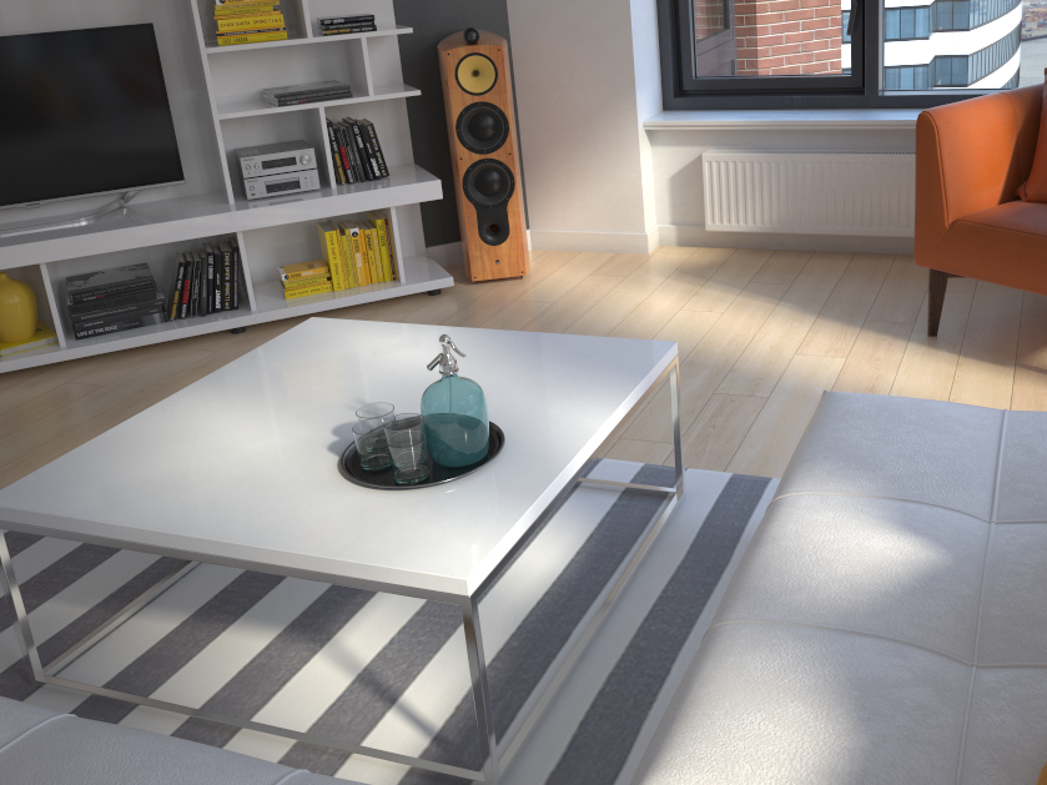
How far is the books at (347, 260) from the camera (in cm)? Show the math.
Endpoints: (342, 226), (350, 288)
Actual size ≈ 26.1 cm
Apparent size = √((350 - 342)² + (288 - 226)²) = 63 px
Focal length ≈ 1110 px
Depth = focal length · actual size / apparent size = 1110 · 26.1 / 63 = 459.9 cm
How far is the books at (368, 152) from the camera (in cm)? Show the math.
Endpoints: (361, 120), (377, 178)
Actual size ≈ 25.3 cm
Apparent size = √((377 - 361)² + (178 - 120)²) = 60 px
Depth = focal length · actual size / apparent size = 1110 · 25.3 / 60 = 468.1 cm
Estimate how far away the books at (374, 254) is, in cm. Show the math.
Endpoints: (366, 217), (380, 282)
Actual size ≈ 28.3 cm
Apparent size = √((380 - 366)² + (282 - 217)²) = 66 px
Depth = focal length · actual size / apparent size = 1110 · 28.3 / 66 = 476.0 cm
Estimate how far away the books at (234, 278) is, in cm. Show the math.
Endpoints: (232, 238), (235, 309)
Actual size ≈ 28.9 cm
Apparent size = √((235 - 232)² + (309 - 238)²) = 71 px
Depth = focal length · actual size / apparent size = 1110 · 28.9 / 71 = 451.8 cm
